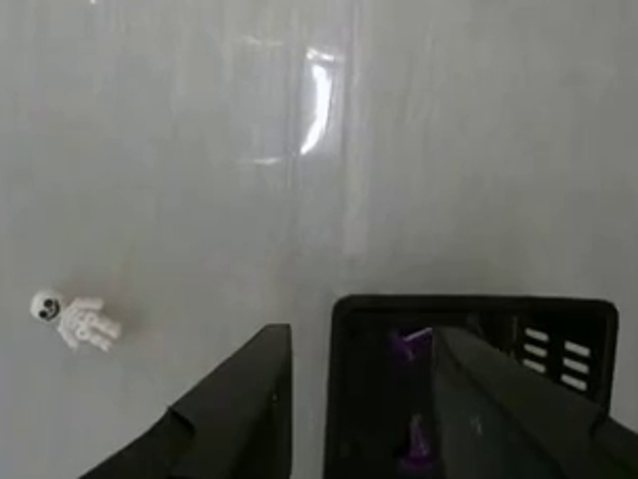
- Compared with the surface at (236, 450), is the surface at (173, 261) closer to the camera? Return JSON.
- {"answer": false}
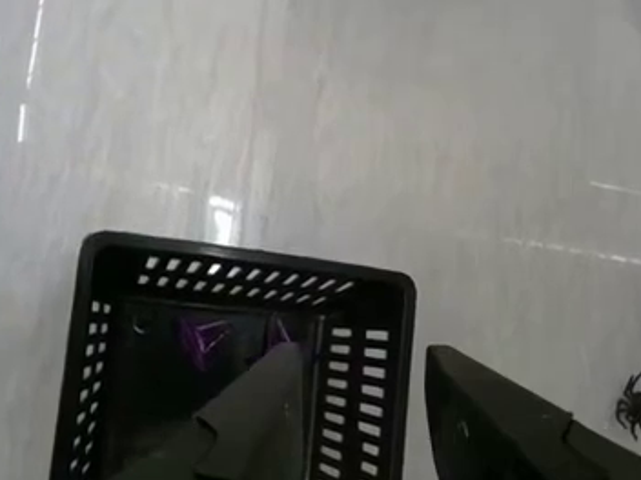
- Compared with the surface at (508, 77), is the surface at (312, 195) closer to the camera? Return JSON.
- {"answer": true}
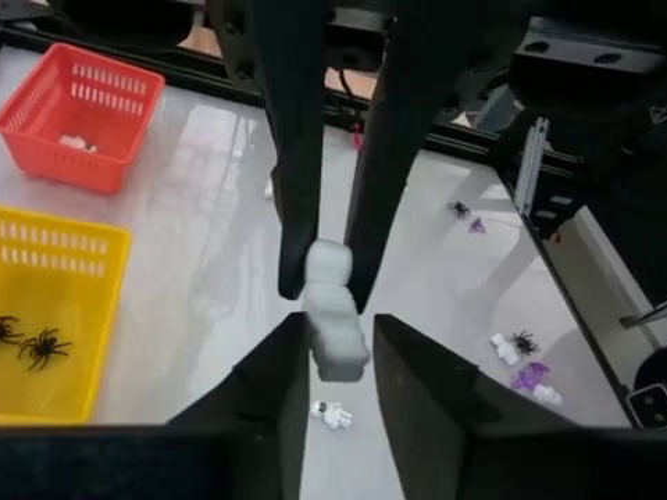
- Compared with the surface at (79, 279), is the surface at (467, 22) closer to the camera? Return JSON.
- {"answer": true}
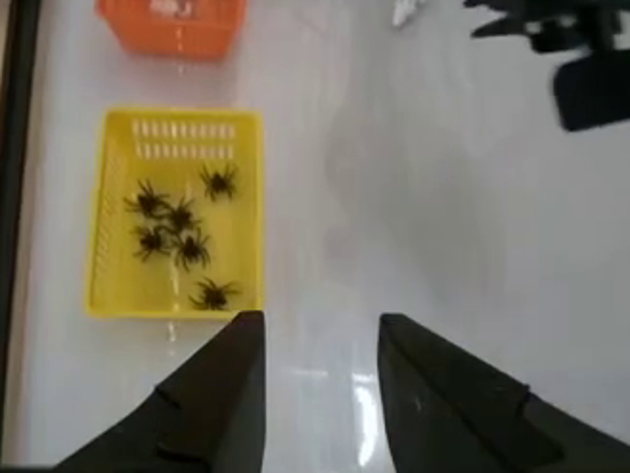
- Compared with the surface at (418, 351), is the surface at (360, 138) closer to the camera? Return JSON.
- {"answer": false}
